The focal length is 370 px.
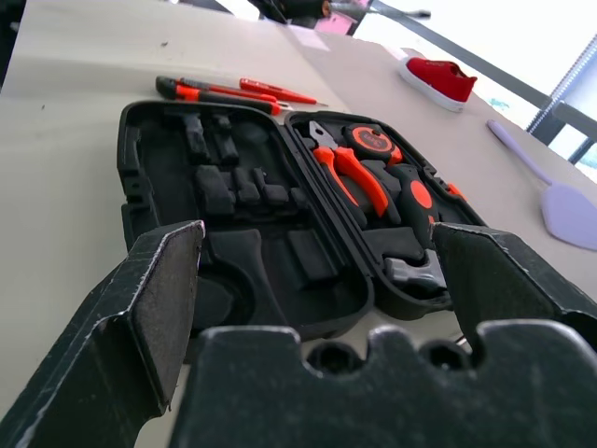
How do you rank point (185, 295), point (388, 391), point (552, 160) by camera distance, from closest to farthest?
point (388, 391) < point (185, 295) < point (552, 160)

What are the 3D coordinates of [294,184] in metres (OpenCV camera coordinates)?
(0.000, -0.031, 0.303)

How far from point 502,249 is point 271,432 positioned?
0.06 meters

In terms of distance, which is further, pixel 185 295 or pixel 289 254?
pixel 289 254

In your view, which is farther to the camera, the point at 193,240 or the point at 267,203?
the point at 267,203

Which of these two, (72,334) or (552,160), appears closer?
(72,334)

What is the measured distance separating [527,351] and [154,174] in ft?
0.90

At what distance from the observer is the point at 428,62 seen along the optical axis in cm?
65.3

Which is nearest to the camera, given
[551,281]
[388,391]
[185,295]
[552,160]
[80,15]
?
[388,391]

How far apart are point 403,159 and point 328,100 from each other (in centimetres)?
17.9

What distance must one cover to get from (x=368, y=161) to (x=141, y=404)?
0.33 metres

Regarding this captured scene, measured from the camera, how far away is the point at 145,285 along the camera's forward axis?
63 mm

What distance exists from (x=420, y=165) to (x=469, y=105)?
0.41 metres

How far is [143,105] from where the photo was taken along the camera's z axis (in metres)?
0.31

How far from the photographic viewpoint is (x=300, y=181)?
0.30 metres

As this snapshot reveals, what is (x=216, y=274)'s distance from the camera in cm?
21.9

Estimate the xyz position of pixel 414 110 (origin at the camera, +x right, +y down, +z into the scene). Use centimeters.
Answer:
(19.3, -18.0, 59.6)

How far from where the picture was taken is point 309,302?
229mm

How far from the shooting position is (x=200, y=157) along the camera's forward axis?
307 mm

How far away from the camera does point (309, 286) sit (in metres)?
0.24

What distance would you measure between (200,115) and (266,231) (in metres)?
0.15

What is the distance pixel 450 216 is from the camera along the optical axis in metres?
0.33

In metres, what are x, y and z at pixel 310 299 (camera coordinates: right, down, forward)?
(0.010, 0.048, 0.232)
